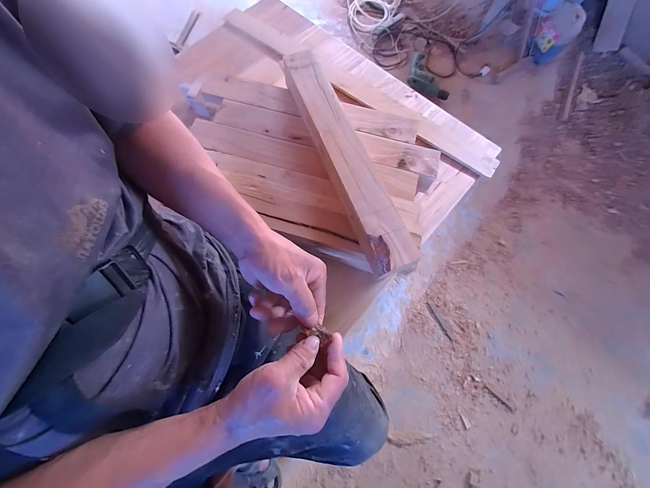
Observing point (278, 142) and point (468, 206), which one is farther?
point (468, 206)

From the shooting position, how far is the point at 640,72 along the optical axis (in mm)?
1439

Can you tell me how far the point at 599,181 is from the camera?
1301 millimetres

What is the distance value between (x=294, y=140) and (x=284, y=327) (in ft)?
1.149

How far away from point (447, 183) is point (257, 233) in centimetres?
50.2

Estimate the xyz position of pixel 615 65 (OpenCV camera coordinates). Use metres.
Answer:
(1.577, -0.967, 1.482)

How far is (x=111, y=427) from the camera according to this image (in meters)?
0.265

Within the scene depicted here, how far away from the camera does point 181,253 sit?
1.112ft

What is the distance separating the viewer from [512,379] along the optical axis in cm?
102.7

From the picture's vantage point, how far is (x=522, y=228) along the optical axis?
1233 mm

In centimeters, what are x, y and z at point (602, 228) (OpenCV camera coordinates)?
(126.2, -7.1, 124.4)

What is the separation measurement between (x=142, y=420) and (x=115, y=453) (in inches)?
1.53

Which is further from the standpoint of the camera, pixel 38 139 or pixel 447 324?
pixel 447 324

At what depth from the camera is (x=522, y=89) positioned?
141.1 centimetres

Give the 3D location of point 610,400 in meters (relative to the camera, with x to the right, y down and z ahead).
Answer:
(1.065, 0.582, 1.020)

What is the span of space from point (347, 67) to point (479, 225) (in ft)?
2.962

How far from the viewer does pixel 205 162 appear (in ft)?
1.028

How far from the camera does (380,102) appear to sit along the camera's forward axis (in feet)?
2.290

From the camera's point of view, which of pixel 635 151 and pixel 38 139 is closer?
pixel 38 139

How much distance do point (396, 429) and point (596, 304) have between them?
97.2 cm

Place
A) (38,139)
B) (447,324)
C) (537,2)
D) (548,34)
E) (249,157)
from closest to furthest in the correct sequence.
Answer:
(38,139), (249,157), (447,324), (548,34), (537,2)

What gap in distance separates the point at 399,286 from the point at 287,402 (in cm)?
87.4

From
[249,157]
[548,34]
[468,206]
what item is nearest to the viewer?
[249,157]
